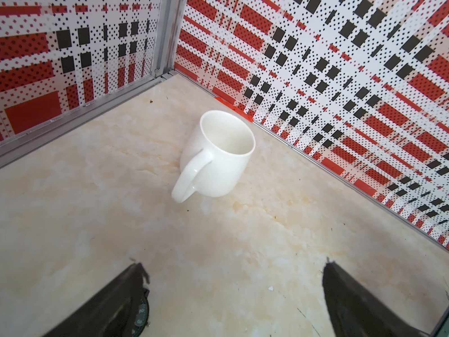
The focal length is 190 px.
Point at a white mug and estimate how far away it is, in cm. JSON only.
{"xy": [220, 137], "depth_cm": 29.1}
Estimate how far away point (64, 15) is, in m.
0.242
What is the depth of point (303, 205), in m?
0.365
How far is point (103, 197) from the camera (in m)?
0.219
